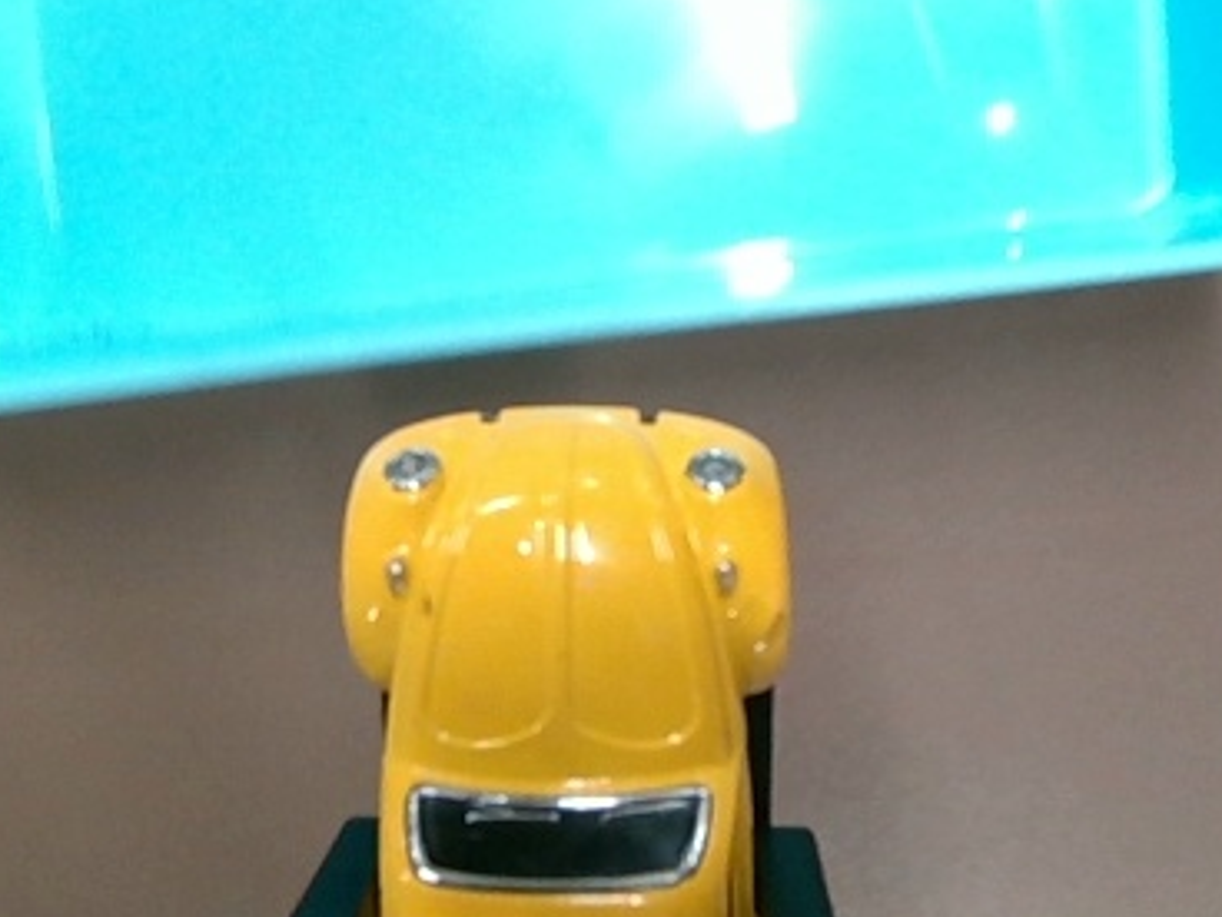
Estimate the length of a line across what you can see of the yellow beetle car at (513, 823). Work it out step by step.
Physical span: about 3.8 cm
Opposite edges: (383, 823), (755, 823)
Span in pixels = 755 - 383 = 372 px
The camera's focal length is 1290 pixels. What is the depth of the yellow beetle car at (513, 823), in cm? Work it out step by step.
Depth = focal length * physical span / span in pixels = 1290 * 3.8 / 372 = 13.2 cm
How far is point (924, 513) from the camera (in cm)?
31.4
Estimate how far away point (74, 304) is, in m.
0.311
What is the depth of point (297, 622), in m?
0.321
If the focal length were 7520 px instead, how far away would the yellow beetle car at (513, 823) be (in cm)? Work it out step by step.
Depth = focal length * physical span / span in pixels = 7520 * 3.8 / 372 = 76.8 cm
